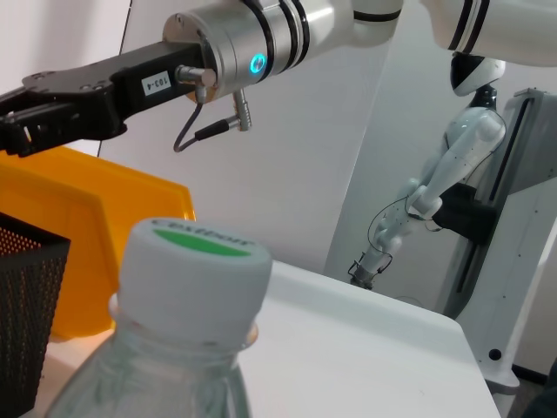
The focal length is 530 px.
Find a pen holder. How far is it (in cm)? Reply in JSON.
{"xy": [22, 306], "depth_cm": 28.4}
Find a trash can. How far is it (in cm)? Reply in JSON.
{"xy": [113, 199], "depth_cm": 51.8}
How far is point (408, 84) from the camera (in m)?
2.465
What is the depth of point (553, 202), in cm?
180.6
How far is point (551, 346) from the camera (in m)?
2.671
